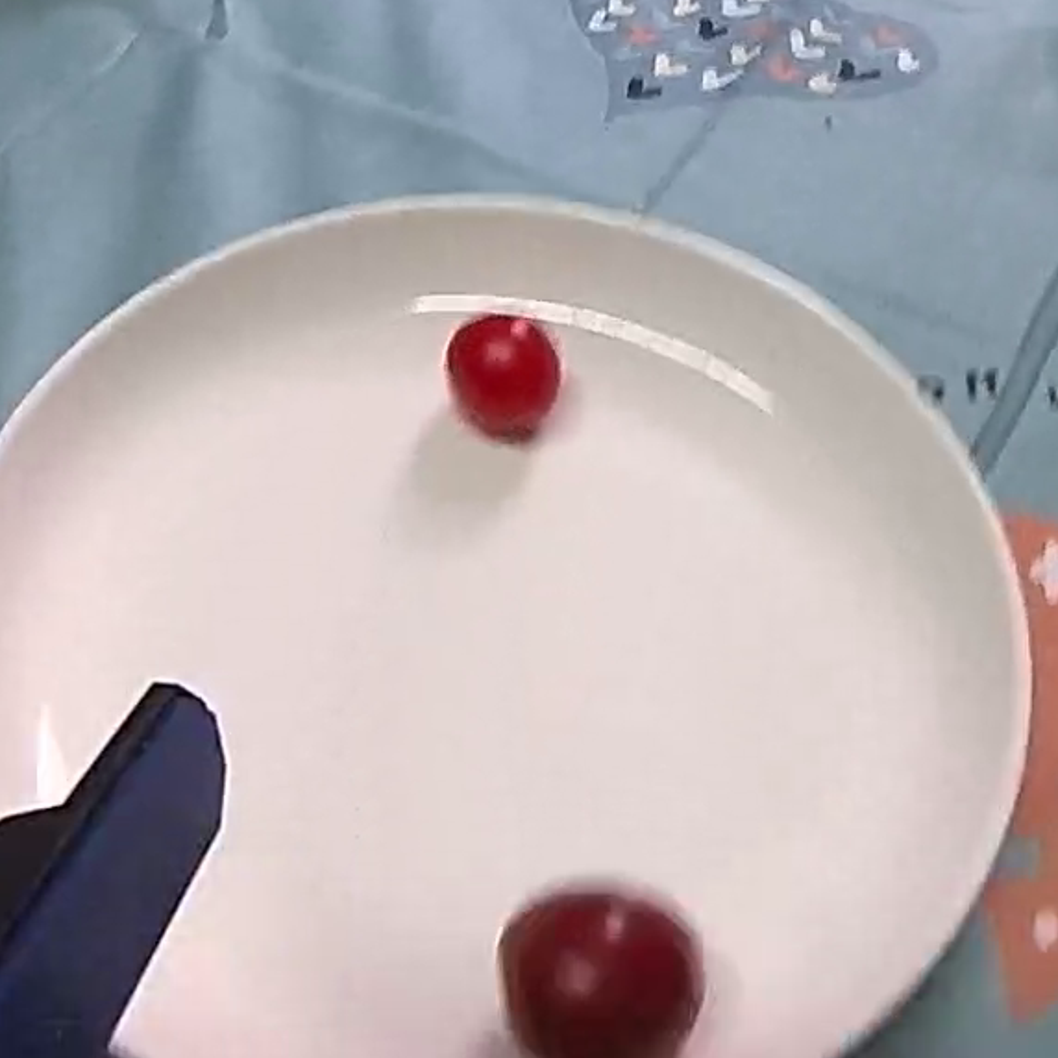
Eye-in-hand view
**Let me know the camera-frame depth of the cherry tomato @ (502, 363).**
That's 296 millimetres.

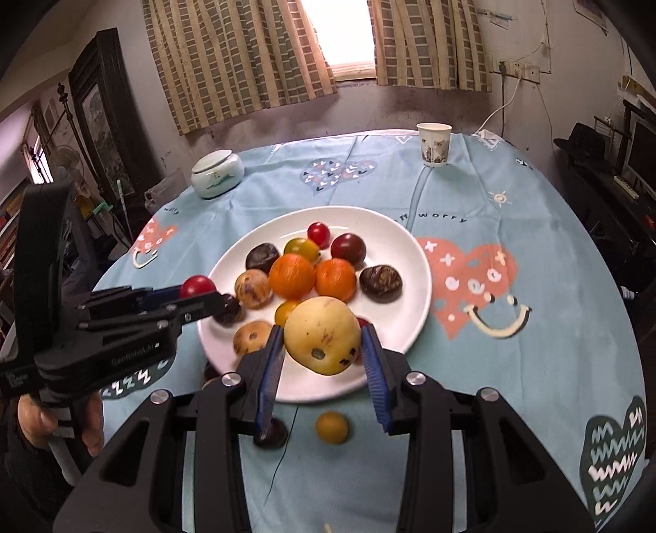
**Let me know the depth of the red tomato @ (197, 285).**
That's 177 millimetres.

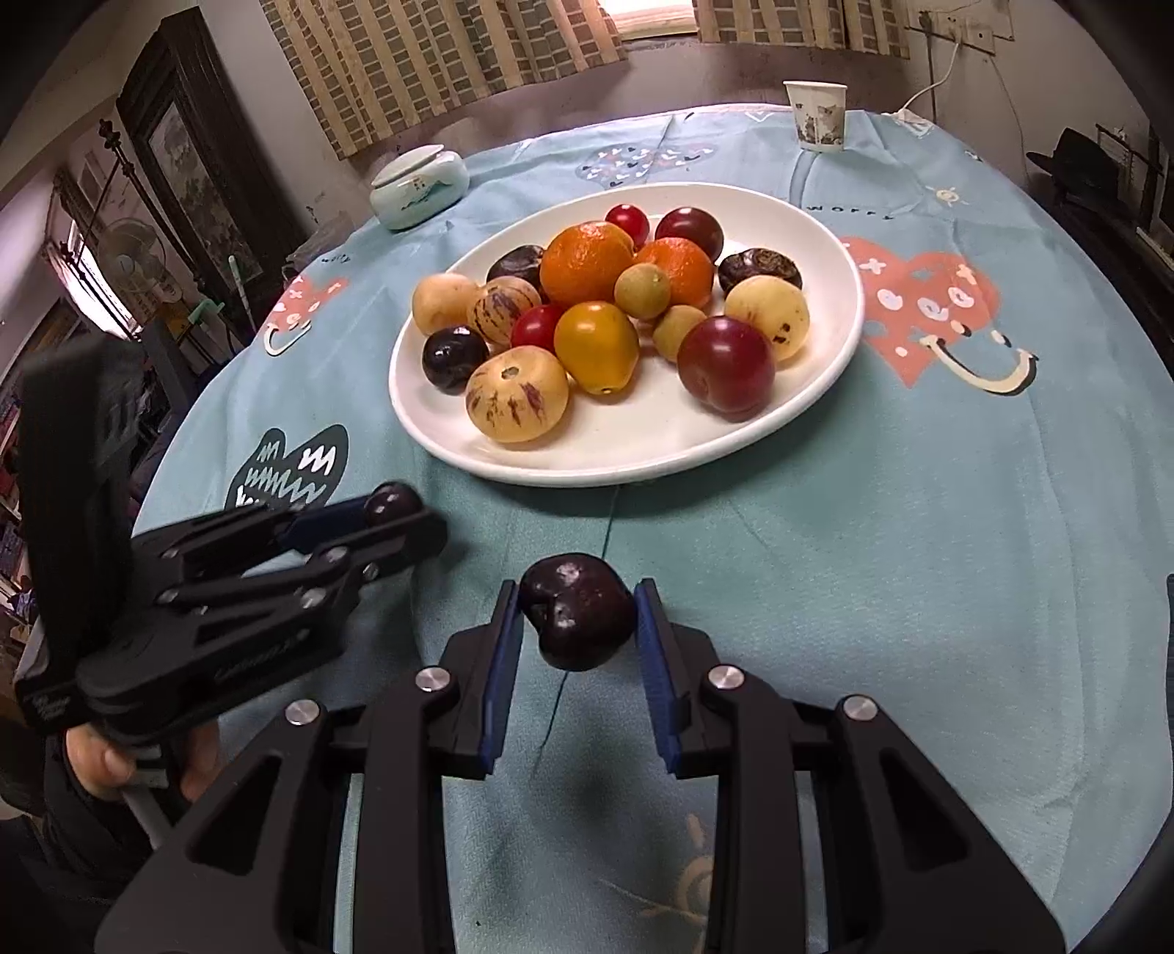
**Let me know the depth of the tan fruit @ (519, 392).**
That's 179 millimetres.

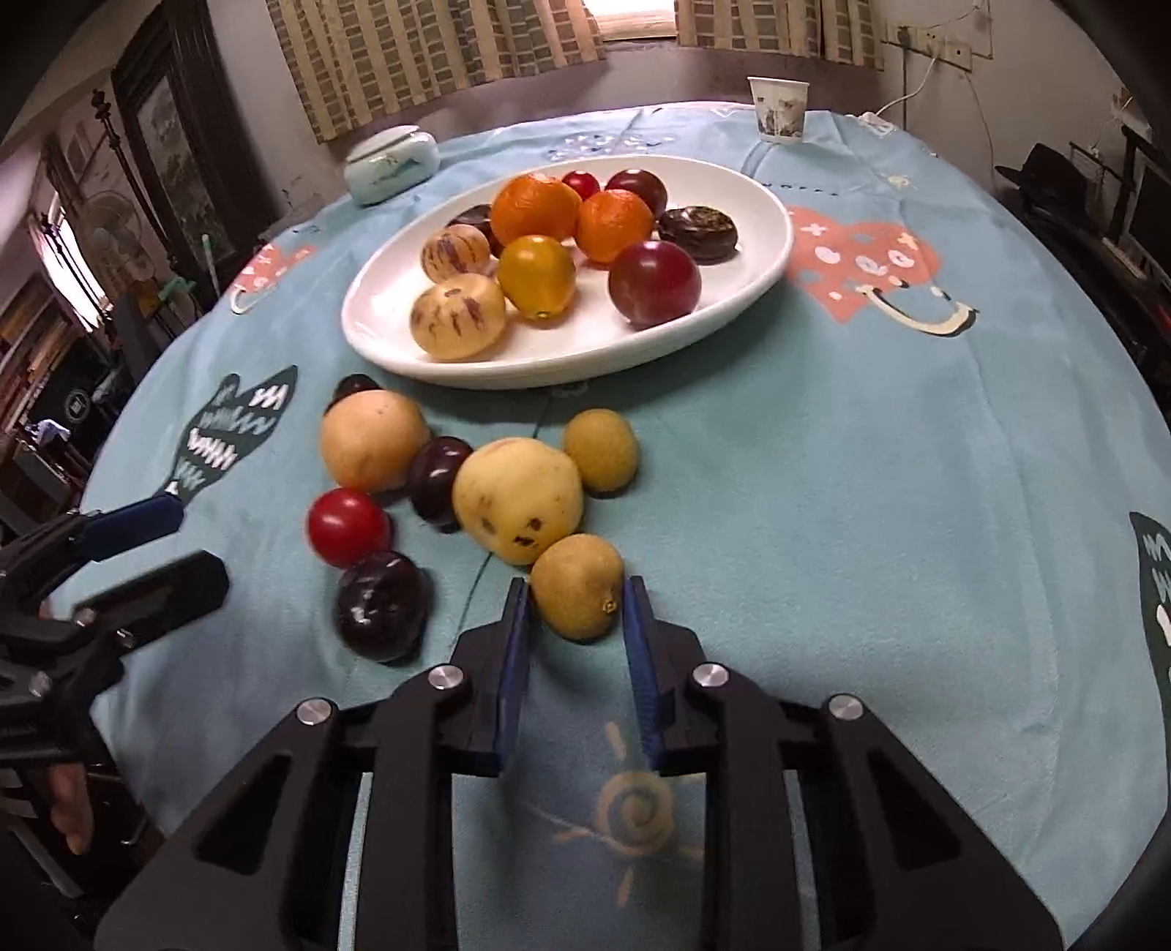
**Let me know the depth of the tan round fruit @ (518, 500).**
That's 124 millimetres.

